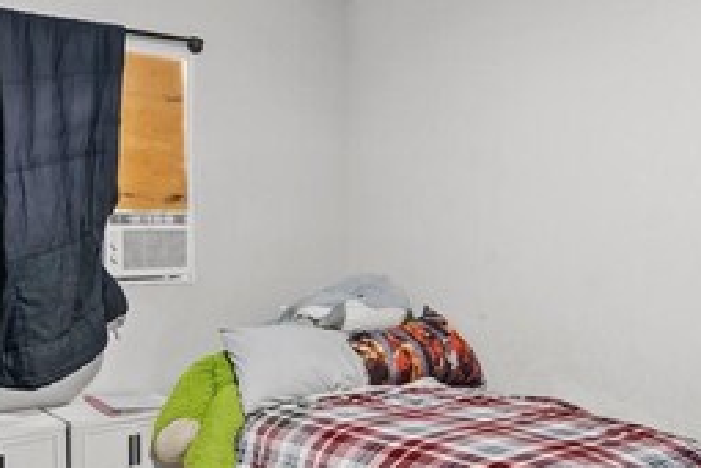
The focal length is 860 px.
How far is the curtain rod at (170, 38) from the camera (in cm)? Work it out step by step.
Opposite edges: (126, 28), (203, 49)
True span ≈ 35.6 cm
Span in the image = √((203 - 126)² + (49 - 28)²) = 80 px
Depth = focal length × true span / span in the image = 860 × 35.6 / 80 = 382.7 cm
